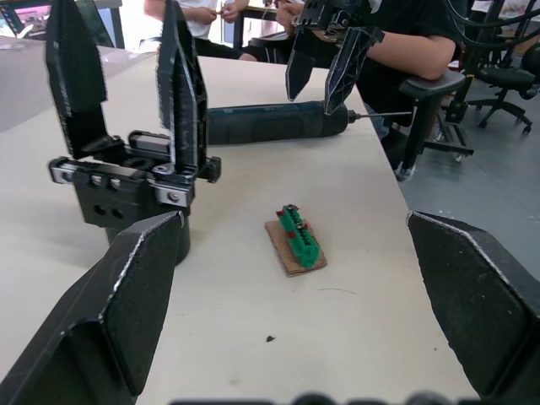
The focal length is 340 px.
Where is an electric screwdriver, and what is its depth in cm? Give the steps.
Pixel: (246, 124)
Edge pixels: (307, 102), (309, 137)
Span in pixels = sqrt((309 - 307)^2 + (137 - 102)^2) = 35 px
True span: about 3.8 cm
Depth = focal length * true span / span in pixels = 340 * 3.8 / 35 = 36.9 cm
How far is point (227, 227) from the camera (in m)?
0.236
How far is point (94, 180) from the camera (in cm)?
15.7
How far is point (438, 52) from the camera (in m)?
0.819
